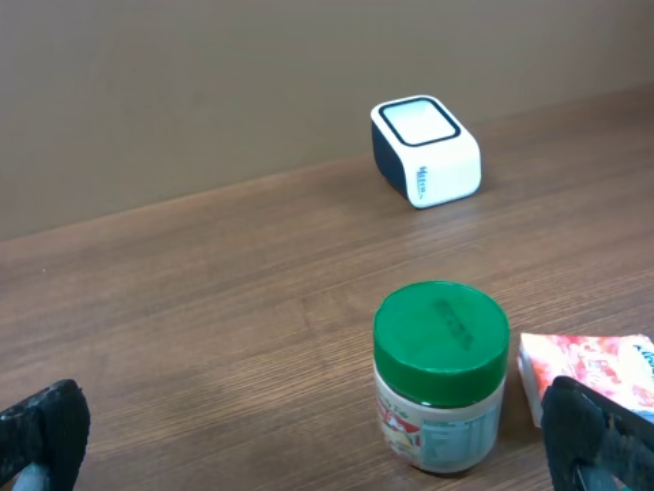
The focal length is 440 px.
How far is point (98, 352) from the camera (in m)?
0.356
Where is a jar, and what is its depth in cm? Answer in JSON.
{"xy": [442, 326], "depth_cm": 21.3}
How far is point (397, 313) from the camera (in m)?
0.225
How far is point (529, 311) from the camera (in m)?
0.327
